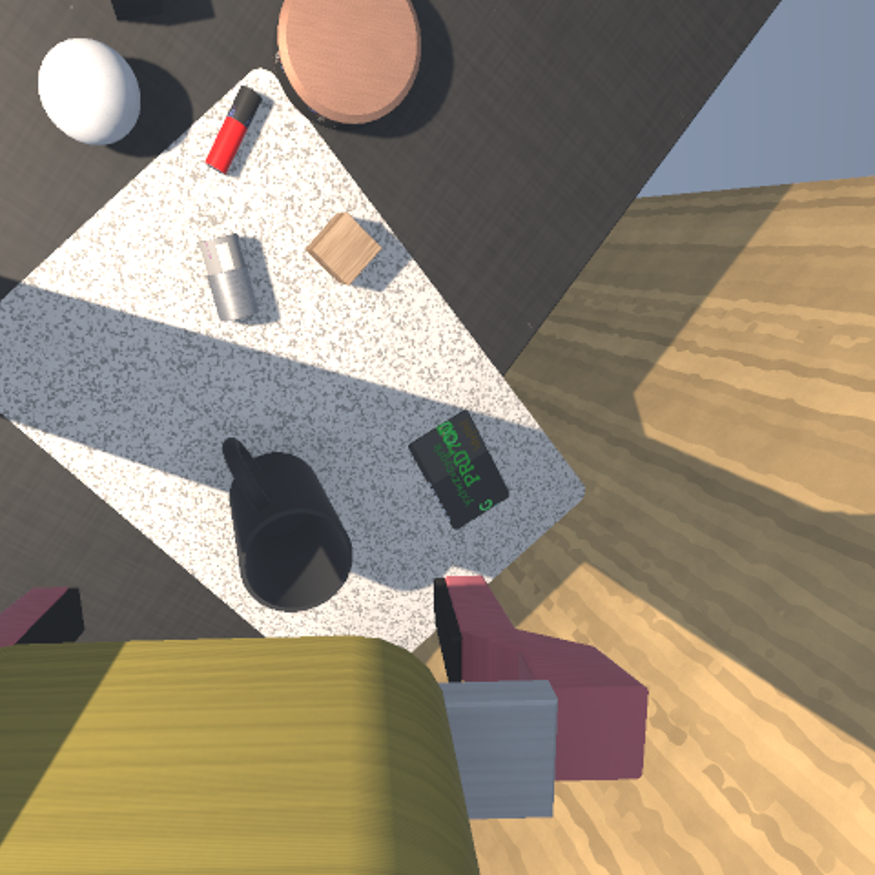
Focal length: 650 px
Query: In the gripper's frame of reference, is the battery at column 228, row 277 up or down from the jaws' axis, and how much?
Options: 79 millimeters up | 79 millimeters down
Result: 79 millimeters up
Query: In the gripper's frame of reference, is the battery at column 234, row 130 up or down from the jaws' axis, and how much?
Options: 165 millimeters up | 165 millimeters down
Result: 165 millimeters up
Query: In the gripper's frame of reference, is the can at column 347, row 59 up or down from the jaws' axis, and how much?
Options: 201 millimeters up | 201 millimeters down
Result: 201 millimeters up
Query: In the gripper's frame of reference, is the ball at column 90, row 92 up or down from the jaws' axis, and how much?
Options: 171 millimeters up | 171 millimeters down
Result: 171 millimeters up
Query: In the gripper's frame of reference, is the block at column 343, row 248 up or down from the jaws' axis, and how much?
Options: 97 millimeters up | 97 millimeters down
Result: 97 millimeters up
